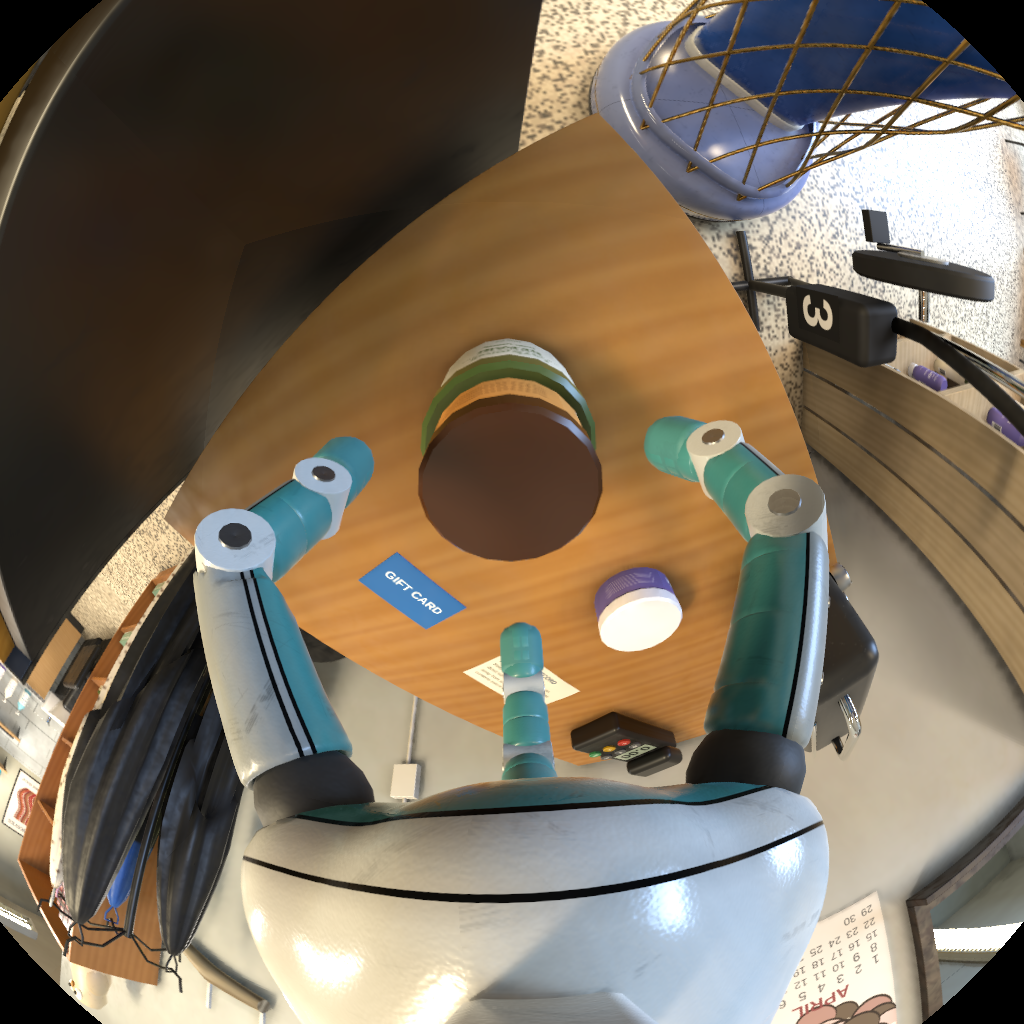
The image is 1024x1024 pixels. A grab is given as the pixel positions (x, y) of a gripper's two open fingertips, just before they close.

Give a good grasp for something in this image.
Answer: [[410, 460], [605, 453]]

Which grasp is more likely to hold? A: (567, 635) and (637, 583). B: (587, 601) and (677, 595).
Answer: B

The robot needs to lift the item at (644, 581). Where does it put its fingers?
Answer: [[587, 616], [680, 583]]

